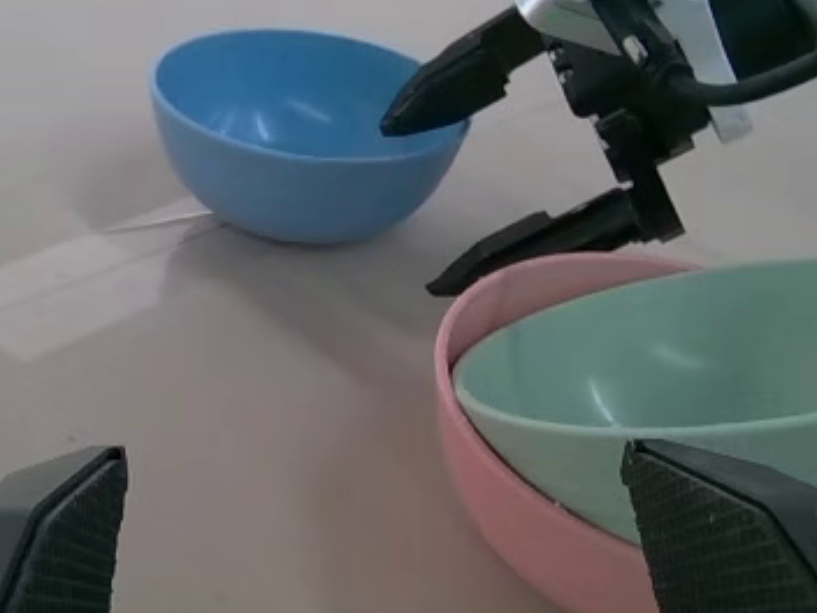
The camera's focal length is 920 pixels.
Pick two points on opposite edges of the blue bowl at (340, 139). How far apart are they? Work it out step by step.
True size ~ 11.8 cm
Edges: (158, 130), (459, 145)
Size in pixels = sqrt((459 - 158)**2 + (145 - 130)**2) = 301 px
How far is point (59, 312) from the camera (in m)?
0.34
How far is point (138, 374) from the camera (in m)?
0.31
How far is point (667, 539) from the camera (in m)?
0.09
